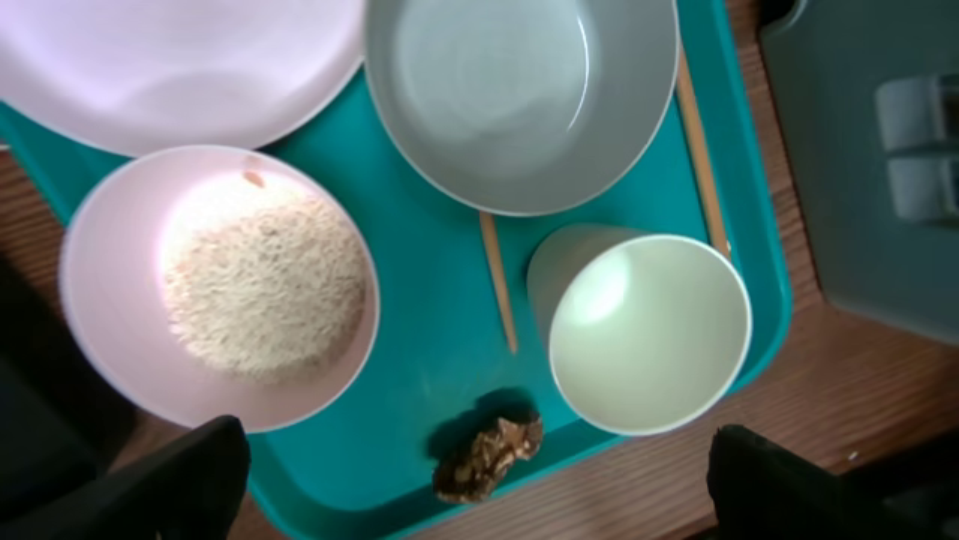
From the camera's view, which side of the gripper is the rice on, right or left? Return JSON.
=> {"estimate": "left"}
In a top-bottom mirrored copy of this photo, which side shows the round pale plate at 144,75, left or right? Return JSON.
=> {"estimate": "left"}
